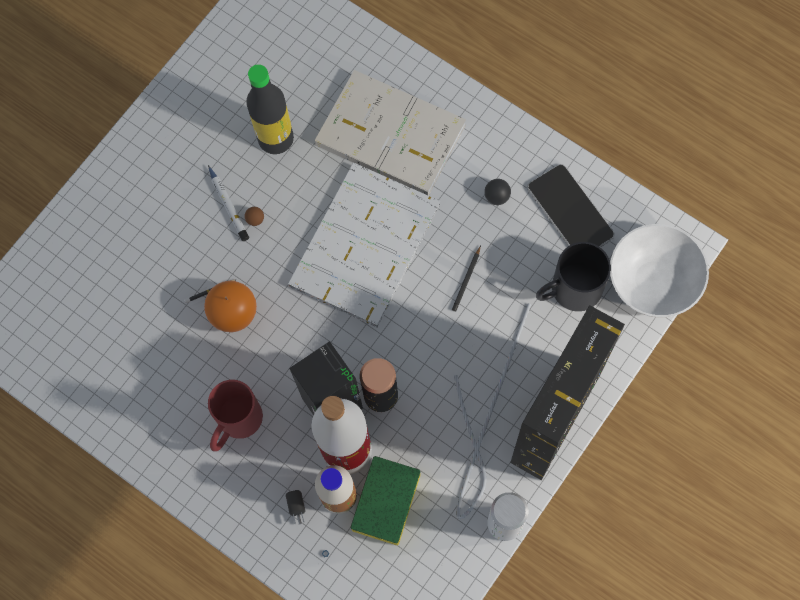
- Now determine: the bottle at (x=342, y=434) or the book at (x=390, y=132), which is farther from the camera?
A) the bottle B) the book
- B
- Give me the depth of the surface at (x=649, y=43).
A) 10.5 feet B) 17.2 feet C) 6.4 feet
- A
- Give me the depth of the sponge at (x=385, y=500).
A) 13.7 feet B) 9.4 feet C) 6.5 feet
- C
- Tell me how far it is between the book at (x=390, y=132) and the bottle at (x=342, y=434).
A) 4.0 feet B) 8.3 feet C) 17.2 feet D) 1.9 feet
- D
